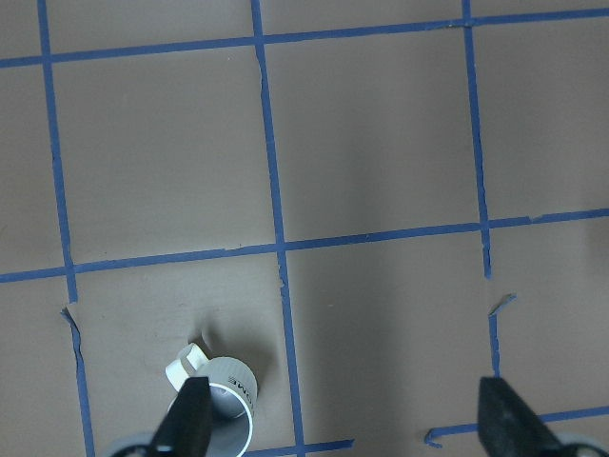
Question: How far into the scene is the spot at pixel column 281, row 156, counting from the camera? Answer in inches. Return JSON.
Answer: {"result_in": 20.0}

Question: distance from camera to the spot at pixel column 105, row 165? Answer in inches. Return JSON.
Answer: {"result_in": 19.7}

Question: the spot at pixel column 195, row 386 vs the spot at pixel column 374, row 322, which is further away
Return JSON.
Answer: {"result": "spot at pixel column 374, row 322"}

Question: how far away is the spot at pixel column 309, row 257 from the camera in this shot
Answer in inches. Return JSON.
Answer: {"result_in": 20.1}

